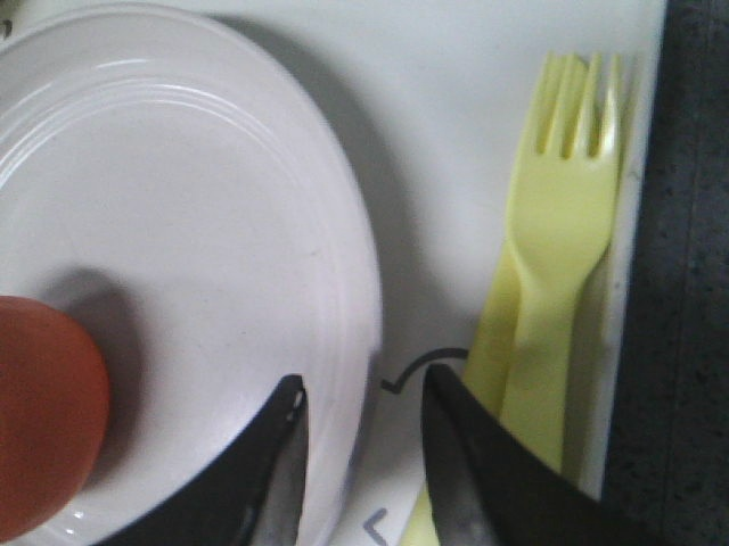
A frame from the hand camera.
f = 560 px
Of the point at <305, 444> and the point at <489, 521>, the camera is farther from the point at <305, 444>.
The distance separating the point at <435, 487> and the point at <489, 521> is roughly 0.037 meters.
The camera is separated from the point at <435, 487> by 0.100 meters.
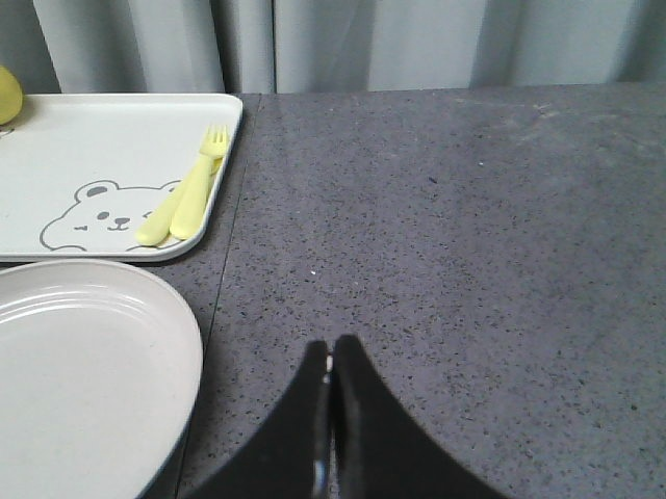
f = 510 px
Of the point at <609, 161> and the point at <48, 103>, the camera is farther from the point at <48, 103>.
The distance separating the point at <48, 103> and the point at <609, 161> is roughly 0.582 meters.
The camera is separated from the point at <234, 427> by 0.275 meters.
